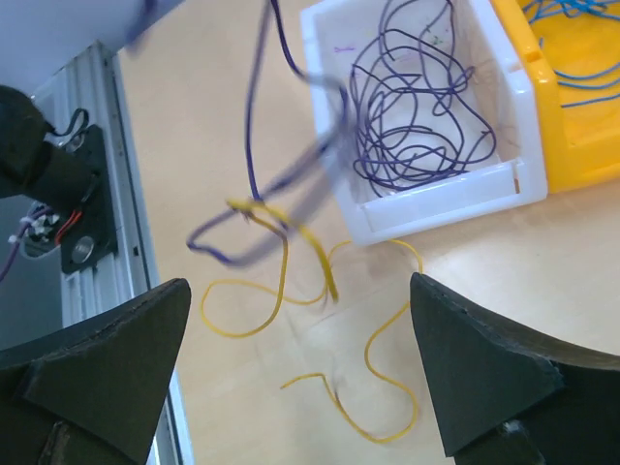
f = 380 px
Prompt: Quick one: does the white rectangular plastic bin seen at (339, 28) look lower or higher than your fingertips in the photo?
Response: Higher

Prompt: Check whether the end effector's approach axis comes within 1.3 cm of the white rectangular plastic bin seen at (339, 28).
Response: No

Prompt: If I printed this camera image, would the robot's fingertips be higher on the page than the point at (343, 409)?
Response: Yes

